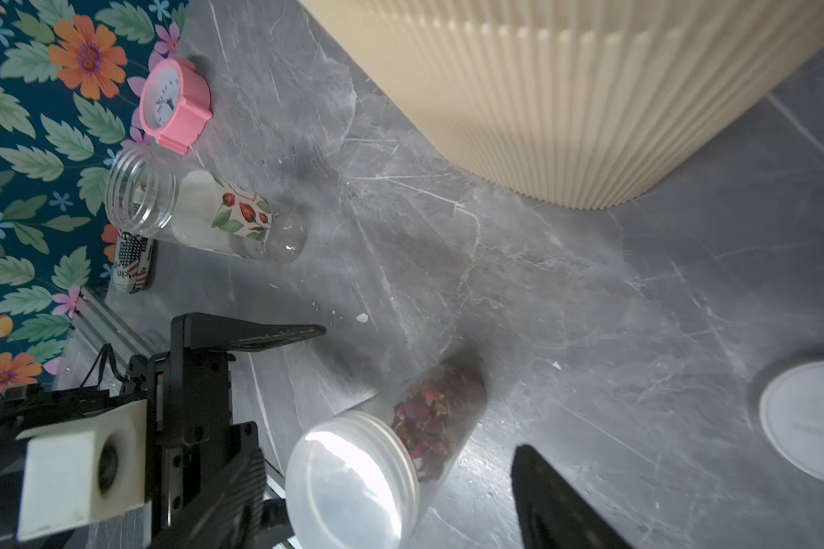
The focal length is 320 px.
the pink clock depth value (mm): 447
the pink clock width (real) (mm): 112
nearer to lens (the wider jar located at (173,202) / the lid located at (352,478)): lid
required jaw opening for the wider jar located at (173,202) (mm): 61
